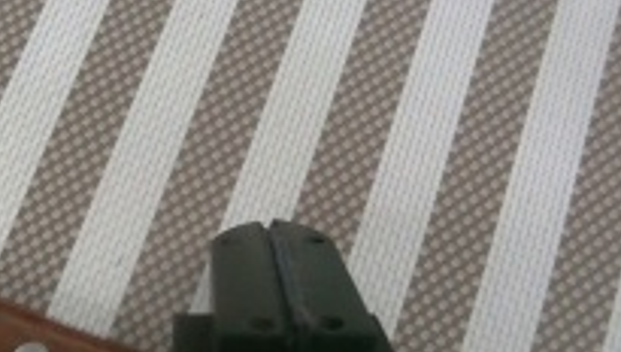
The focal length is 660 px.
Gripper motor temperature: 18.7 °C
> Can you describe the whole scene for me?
A dark gripper with its two fingers close together is in front of a woven surface with white and brown checked stripes. Part of something reddish-brown with a pale spot shows in the bottom left corner. The picture is a little blurry.
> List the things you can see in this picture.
Dark gripper, striped woven material, reddish-brown edge.
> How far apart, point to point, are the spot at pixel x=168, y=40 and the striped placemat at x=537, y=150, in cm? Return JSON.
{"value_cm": 7.0}
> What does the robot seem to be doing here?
Unclear; perhaps approaching a striped surface.
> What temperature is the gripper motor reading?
The gripper motor is reading 18.7 °C.
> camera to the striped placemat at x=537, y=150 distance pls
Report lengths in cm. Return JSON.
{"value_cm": 12.8}
